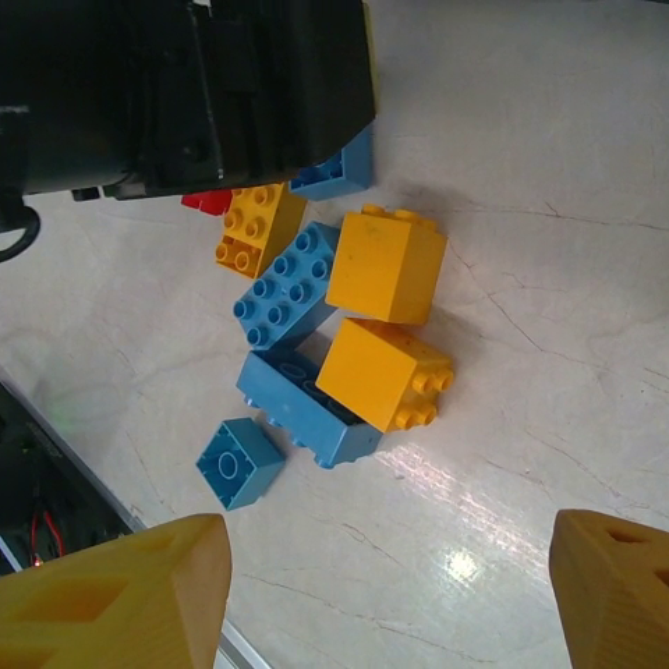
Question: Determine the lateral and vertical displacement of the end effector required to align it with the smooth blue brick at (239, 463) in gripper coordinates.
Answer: left by 70 mm, down by 99 mm

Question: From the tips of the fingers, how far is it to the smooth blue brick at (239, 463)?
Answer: 187 mm

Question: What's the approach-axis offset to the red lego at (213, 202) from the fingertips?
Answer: 203 mm

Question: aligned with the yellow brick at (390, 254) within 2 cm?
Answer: yes

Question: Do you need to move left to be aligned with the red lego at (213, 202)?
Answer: yes

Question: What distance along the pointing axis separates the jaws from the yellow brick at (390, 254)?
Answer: 133 mm

